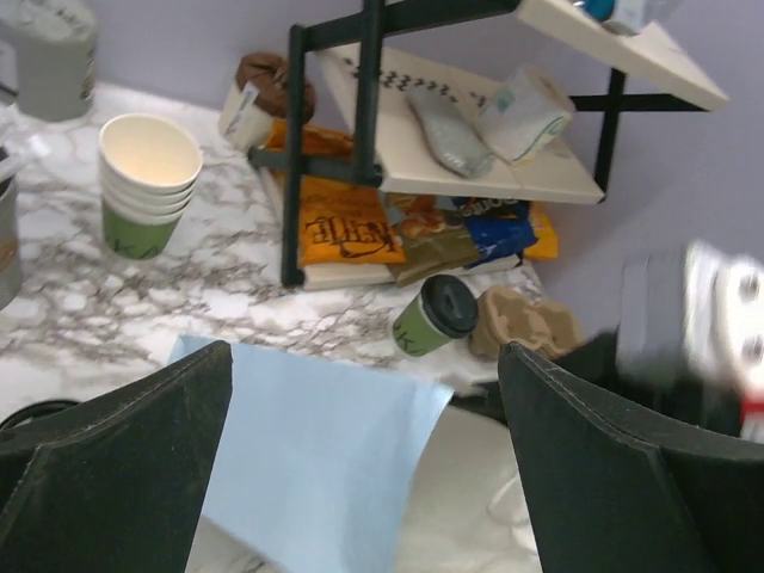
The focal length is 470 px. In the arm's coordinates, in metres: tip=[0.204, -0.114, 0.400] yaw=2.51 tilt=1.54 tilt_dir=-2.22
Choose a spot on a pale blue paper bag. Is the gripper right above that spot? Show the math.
Pale blue paper bag: at (325, 438)
Going straight down, the gripper lands at: (153, 541)
Offset right in the picture: about 0.044 m
Offset up in the picture: about 0.020 m
Picture right, in the arm's axes = (cos(yaw), sin(yaw)) = (cos(2.51), sin(2.51)) = (-0.807, 0.590)
Picture up, in the arm's axes = (-sin(yaw), cos(yaw)) = (-0.590, -0.807)
Move = offset right * picture right + offset up * picture up = 0.044 * (-0.807, 0.590) + 0.020 * (-0.590, -0.807) = (-0.047, 0.010) m
Target = tip + move = (0.204, -0.114) + (-0.047, 0.010) = (0.157, -0.104) m
Distance to move = sqrt((-0.047)^2 + 0.010^2) = 0.048 m
Lined up (within 0.02 m)? 0.048 >= 0.02, so no
